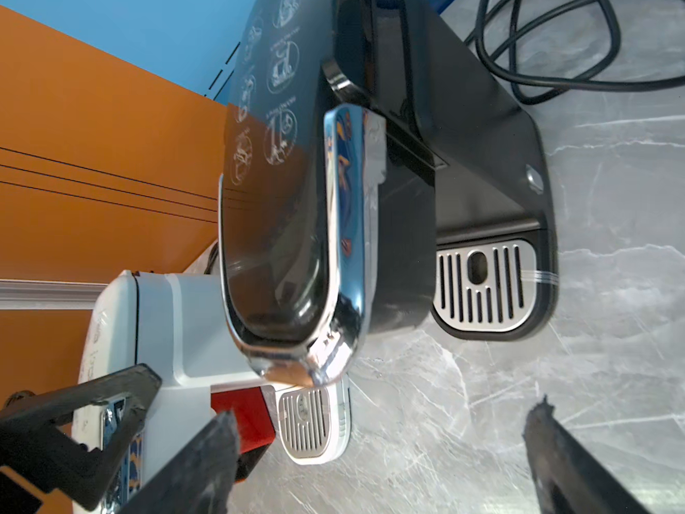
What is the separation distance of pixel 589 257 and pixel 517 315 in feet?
0.237

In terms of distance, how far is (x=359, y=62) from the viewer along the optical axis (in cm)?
13.7

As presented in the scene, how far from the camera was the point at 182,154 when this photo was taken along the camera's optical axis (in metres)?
0.557

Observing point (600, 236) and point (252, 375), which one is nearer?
point (600, 236)

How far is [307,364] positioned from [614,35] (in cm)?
33.4

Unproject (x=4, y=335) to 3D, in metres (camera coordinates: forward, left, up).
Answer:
(0.766, 0.648, -0.139)

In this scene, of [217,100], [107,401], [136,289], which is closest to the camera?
[107,401]

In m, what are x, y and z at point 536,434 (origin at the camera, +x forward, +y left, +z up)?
(0.090, -0.052, -0.044)

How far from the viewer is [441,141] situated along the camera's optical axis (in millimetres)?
169

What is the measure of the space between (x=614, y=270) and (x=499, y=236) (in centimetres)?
8.9

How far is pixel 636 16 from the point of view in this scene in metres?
0.247

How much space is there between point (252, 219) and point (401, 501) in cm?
33.4

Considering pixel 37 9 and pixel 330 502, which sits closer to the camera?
pixel 37 9

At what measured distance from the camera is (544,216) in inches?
10.50

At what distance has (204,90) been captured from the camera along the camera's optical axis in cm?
46.6

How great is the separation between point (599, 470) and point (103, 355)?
13.50 inches

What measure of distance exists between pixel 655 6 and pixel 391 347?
1.235 ft

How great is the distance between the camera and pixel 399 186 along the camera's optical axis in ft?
0.514

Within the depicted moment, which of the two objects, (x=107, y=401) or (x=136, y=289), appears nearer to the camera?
(x=107, y=401)

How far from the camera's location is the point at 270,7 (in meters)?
0.180

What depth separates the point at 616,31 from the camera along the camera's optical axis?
24.9 cm

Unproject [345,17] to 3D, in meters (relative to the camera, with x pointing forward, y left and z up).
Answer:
(0.140, -0.002, 0.094)

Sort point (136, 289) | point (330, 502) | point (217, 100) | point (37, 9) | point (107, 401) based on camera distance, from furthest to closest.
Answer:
1. point (217, 100)
2. point (330, 502)
3. point (37, 9)
4. point (136, 289)
5. point (107, 401)
